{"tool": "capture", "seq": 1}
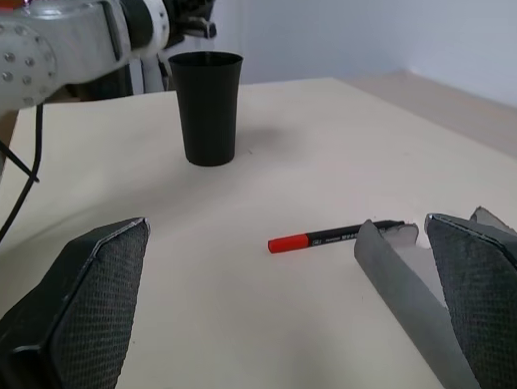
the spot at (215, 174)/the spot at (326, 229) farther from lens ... The spot at (215, 174).
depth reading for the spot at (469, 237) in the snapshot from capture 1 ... 8.3 cm.
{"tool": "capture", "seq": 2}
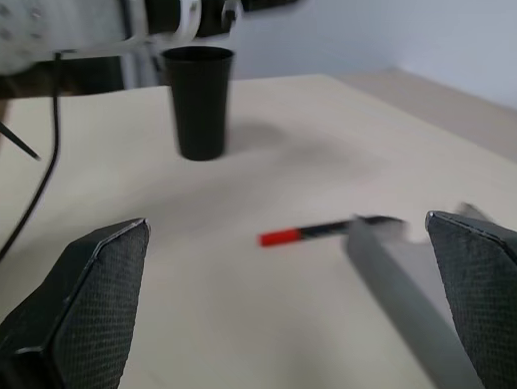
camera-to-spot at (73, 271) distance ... 6.5 cm.
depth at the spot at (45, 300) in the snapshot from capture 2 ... 6.0 cm.
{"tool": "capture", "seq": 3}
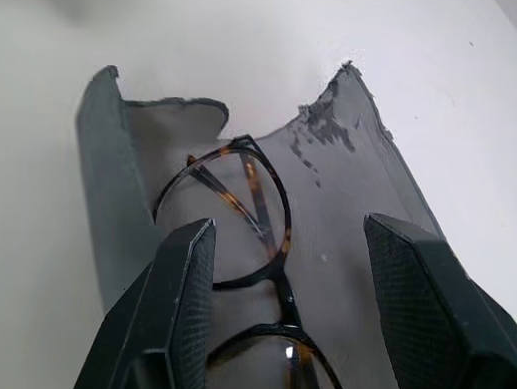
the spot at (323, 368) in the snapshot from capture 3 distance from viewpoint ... 12.5 cm.
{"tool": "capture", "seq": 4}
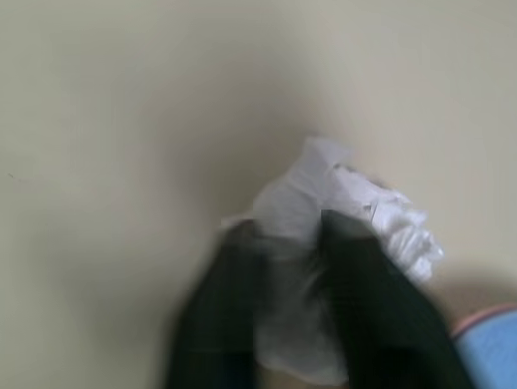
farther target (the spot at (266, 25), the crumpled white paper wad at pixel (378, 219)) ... The spot at (266, 25).
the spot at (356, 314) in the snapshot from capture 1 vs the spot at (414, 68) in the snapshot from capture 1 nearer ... The spot at (356, 314) in the snapshot from capture 1.
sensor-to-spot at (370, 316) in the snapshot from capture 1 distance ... 26.9 cm.
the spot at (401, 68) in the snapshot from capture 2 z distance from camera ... 84.9 cm.
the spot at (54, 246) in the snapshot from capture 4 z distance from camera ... 10.0 cm.
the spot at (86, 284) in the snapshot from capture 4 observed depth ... 10.0 cm.
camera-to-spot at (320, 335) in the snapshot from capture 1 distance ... 25.3 cm.
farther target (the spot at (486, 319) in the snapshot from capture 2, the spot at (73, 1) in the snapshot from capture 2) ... The spot at (73, 1) in the snapshot from capture 2.
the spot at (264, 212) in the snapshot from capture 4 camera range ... 9.7 cm.
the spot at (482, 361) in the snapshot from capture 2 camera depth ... 7.6 cm.
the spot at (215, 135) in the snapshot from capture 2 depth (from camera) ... 45.9 cm.
